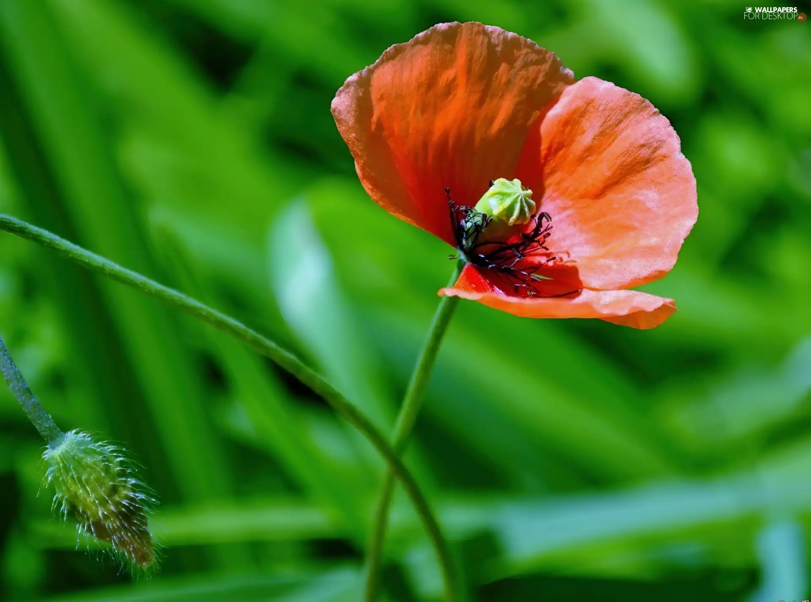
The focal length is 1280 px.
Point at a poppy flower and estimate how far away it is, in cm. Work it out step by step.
Location: (523, 169)
Opposite edges: (361, 71), (672, 266)
Apparent size = √((672 - 361)² + (266 - 71)²) = 367 px
Actual size ≈ 5.0 cm
Distance = focal length · actual size / apparent size = 1280 · 5.0 / 367 = 17.4 cm
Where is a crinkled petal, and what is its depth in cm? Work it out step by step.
Location: (444, 117)
Opposite edges: (360, 178), (542, 49)
Apparent size = √((542 - 360)² + (178 - 49)²) = 223 px
Actual size ≈ 3.0 cm
Distance = focal length · actual size / apparent size = 1280 · 3.0 / 223 = 17.2 cm
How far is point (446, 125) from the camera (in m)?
0.174
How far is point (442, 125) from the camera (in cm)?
17.3
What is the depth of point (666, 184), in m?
0.169
